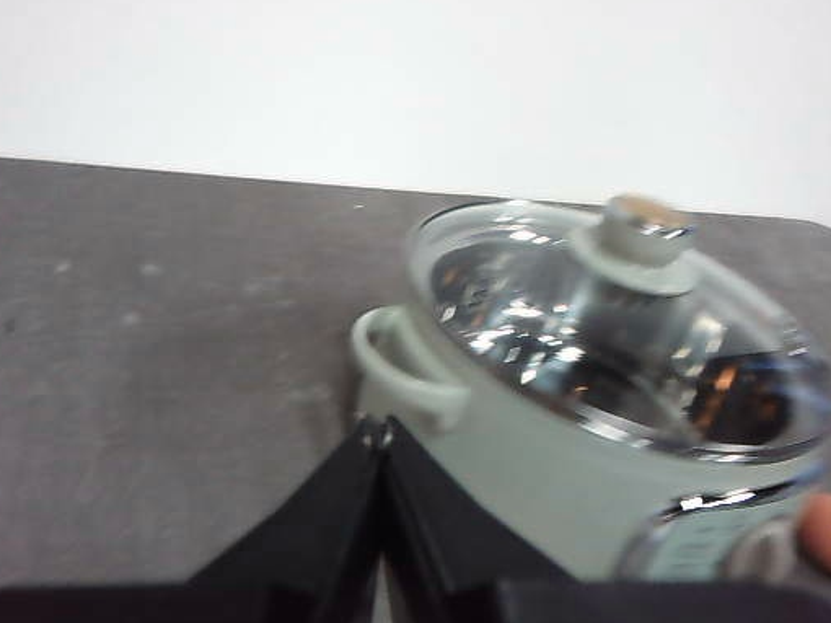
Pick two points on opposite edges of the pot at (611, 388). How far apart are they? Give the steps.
Real size: about 23.6 cm
Edge pixels: (416, 231), (792, 523)
Size in pixels = sqrt((792 - 416)^2 + (523 - 231)^2) = 476 px
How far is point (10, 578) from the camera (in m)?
0.347
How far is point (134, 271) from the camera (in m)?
0.601
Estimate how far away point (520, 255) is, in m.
0.488
